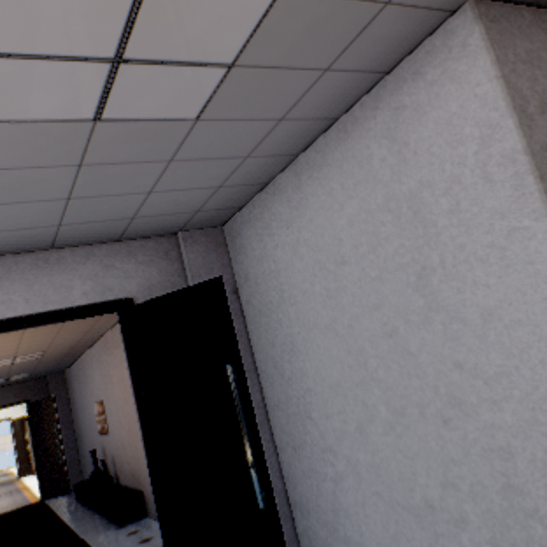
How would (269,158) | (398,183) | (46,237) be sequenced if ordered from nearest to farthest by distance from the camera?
1. (398,183)
2. (269,158)
3. (46,237)

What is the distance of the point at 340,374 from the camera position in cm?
371

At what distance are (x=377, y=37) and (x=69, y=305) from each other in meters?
3.08

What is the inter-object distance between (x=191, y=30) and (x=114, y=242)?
2.81 meters

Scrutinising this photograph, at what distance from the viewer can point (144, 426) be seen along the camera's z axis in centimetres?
448

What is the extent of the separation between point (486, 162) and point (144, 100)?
1.56 m

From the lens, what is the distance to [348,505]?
3.88 m

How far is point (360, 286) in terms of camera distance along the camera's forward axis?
11.1 feet

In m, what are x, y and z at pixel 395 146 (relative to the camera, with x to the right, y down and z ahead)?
(0.65, -0.68, 2.90)

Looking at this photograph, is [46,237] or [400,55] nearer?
[400,55]

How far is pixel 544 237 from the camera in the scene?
7.27 ft

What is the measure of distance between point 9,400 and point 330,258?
550 inches

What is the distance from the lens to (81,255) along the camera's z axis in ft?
14.9

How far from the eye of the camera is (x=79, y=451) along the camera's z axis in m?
15.0

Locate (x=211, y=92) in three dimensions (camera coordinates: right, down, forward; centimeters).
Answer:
(-29, -86, 260)

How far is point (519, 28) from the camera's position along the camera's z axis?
242 centimetres

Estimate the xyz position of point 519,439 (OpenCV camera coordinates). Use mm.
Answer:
(1110, 734, 2504)

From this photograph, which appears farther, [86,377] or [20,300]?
[86,377]

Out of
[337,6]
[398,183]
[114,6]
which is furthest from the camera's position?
[398,183]

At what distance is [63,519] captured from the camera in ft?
36.5

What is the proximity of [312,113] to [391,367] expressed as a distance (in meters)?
1.52

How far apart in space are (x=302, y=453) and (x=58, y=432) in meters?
12.3

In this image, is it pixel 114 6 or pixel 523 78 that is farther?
pixel 523 78
